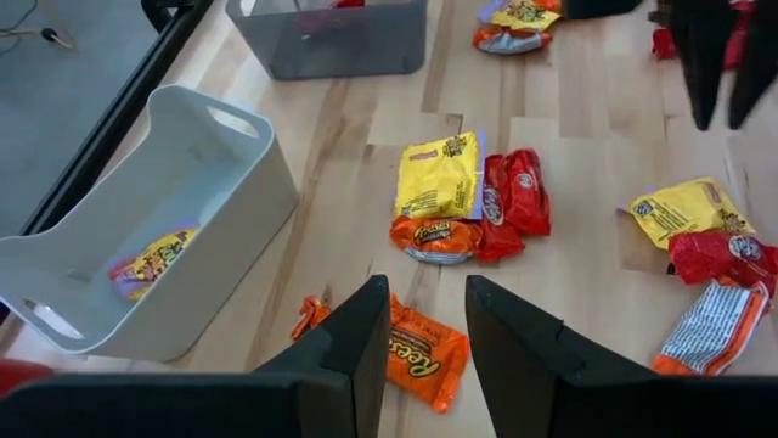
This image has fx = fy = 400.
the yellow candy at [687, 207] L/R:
Right.
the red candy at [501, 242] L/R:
Right.
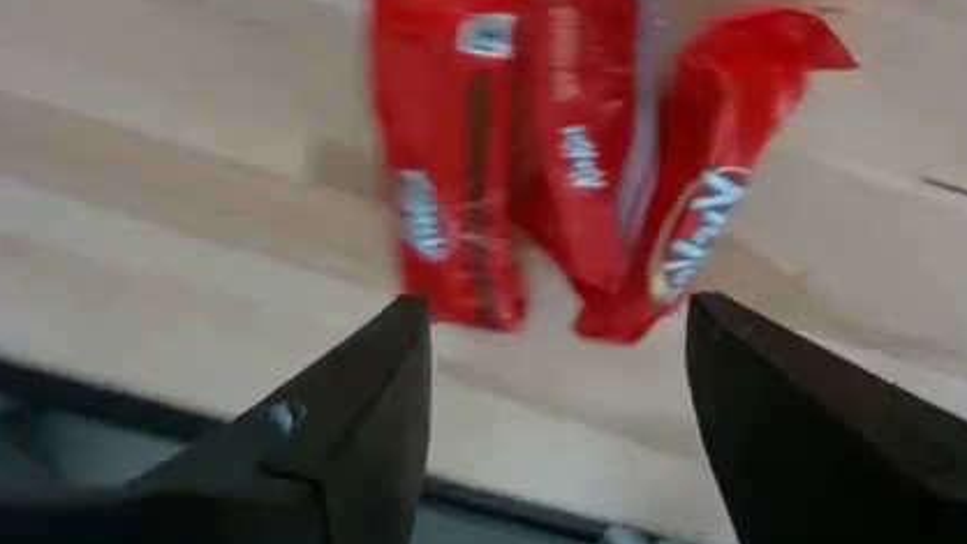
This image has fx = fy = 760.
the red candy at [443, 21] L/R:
Left.
